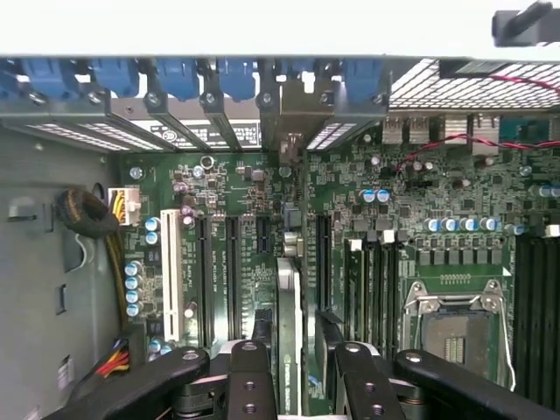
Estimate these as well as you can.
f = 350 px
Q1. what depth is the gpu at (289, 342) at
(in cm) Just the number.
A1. 16.8

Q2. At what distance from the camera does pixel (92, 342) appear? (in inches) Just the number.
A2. 8.0

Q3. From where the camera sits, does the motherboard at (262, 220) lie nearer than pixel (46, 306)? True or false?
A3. False.

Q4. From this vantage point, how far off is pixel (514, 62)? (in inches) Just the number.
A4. 3.5

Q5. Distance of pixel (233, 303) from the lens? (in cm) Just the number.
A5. 23.7

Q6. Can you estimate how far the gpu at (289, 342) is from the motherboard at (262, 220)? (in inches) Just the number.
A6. 3.6

